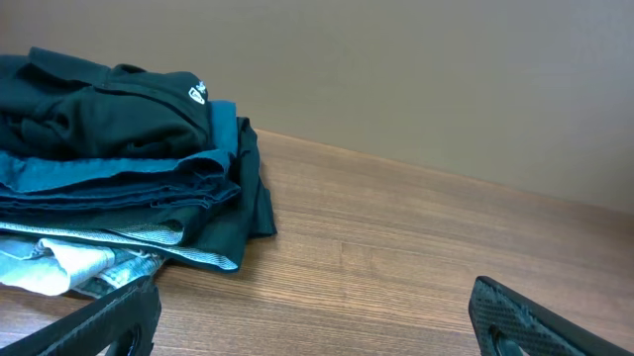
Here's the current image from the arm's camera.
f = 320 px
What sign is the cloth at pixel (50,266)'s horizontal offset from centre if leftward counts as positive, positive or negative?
positive
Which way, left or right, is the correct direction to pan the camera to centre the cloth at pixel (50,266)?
left
